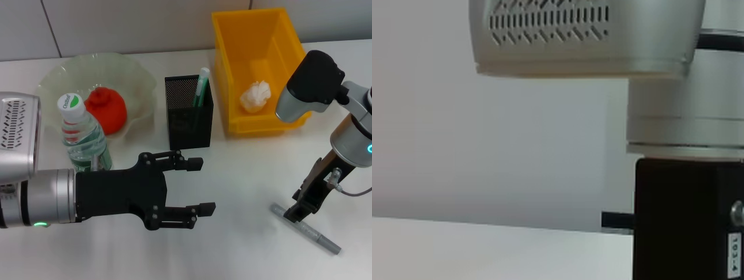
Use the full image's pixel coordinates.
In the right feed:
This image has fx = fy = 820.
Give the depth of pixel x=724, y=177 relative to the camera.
0.328 m
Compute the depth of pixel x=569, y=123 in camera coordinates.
0.786 m
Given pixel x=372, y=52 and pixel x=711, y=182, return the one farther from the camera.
pixel x=372, y=52
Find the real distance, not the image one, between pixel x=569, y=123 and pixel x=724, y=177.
0.462 m
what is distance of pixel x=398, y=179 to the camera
0.804 m
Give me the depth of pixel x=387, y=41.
0.771 m
